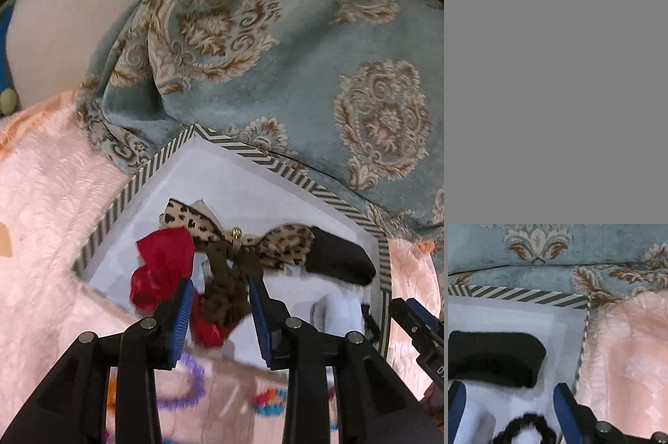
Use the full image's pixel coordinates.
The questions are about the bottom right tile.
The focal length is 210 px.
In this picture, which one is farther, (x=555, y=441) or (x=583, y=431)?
(x=555, y=441)

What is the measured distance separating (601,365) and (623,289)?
3.48 inches

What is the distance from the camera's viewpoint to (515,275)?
25.3 centimetres

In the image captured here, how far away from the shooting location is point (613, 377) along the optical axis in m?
0.194

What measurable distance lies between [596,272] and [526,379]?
0.158 meters

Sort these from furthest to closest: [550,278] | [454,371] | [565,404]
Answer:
[550,278]
[454,371]
[565,404]

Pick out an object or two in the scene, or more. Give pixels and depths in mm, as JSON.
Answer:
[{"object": "striped box", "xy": [517, 297], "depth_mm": 228}]

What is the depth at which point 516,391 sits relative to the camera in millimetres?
185

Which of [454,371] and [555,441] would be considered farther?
[454,371]

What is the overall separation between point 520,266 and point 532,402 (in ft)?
0.563

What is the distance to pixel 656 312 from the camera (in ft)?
0.695

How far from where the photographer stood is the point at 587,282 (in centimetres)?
24.3

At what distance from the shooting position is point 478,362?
0.561 ft

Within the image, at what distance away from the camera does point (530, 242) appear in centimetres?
23.6

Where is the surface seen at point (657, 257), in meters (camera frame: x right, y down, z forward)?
(0.138, -0.097, 0.236)

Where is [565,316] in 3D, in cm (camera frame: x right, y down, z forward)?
(0.9, -1.9, 22.7)

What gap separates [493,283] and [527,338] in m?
0.108

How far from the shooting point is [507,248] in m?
0.237
